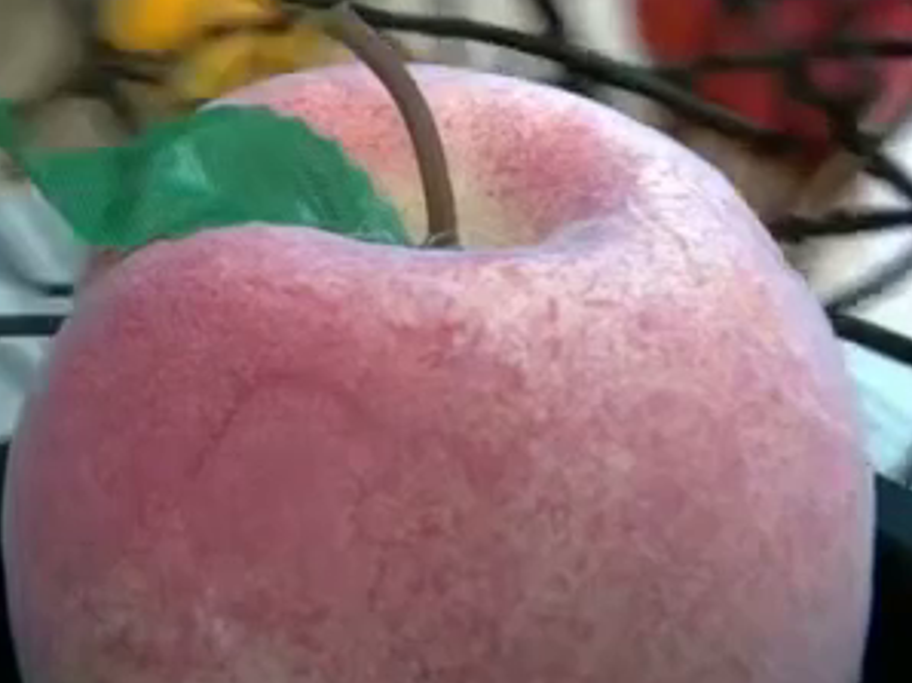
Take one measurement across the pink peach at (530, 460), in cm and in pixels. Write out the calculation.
Actual span ~ 6.1 cm
Edges: (10, 460), (864, 460)
Span in pixels = 864 - 10 = 854 px
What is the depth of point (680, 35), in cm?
22.3
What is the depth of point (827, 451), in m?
0.068
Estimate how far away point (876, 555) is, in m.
0.075
